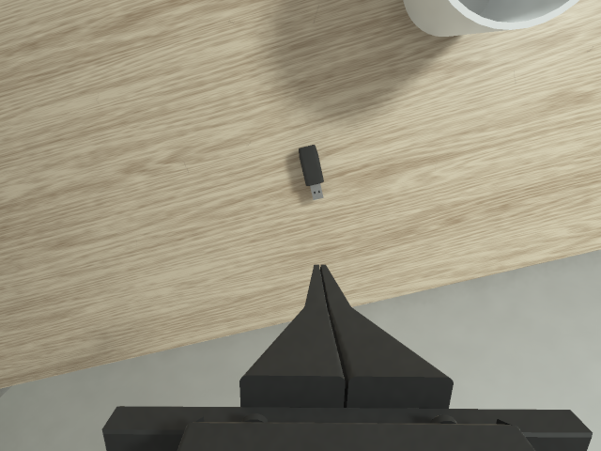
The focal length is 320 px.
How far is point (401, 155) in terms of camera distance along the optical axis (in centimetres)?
24.5

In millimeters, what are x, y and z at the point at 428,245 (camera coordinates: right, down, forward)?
(107, 17, 269)

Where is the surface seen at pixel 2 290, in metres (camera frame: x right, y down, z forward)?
(-0.258, 0.057, 0.279)

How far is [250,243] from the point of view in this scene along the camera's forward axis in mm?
267

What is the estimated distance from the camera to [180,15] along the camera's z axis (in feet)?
0.707

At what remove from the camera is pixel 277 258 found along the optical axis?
272 millimetres

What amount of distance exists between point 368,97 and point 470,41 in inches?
3.00

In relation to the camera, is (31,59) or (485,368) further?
(485,368)

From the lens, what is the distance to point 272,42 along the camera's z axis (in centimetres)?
22.1

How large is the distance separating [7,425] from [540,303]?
1153 mm

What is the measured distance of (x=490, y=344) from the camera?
571mm

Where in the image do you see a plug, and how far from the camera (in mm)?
(312,170), 236 mm

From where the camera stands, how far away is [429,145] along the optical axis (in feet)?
0.798

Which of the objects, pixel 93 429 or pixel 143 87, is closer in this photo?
pixel 143 87

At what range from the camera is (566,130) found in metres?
0.240

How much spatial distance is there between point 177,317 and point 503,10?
327 mm

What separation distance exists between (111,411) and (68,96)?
26.81 inches

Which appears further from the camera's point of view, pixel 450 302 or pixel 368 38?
pixel 450 302
